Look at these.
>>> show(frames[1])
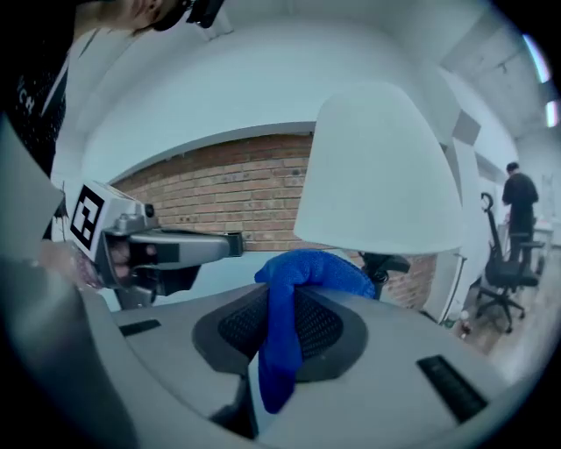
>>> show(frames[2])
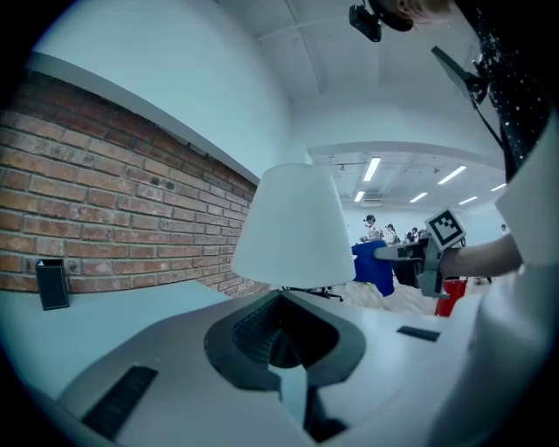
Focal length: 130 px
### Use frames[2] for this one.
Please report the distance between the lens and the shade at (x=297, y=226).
15.8 cm.

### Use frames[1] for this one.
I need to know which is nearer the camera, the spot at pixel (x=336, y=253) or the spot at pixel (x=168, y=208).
The spot at pixel (x=336, y=253).

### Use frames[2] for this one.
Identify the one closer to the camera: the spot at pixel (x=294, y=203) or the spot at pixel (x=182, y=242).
The spot at pixel (x=294, y=203).

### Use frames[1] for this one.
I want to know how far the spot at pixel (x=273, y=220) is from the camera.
75.5 cm.

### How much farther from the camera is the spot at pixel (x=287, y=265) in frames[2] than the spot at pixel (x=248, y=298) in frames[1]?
6.5 cm.

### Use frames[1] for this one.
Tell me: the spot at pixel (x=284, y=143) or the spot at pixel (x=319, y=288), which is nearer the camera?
The spot at pixel (x=319, y=288).

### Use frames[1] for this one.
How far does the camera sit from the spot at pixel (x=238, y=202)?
76.7 cm.

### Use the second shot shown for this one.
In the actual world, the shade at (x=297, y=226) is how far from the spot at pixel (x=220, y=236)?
73.8 cm.

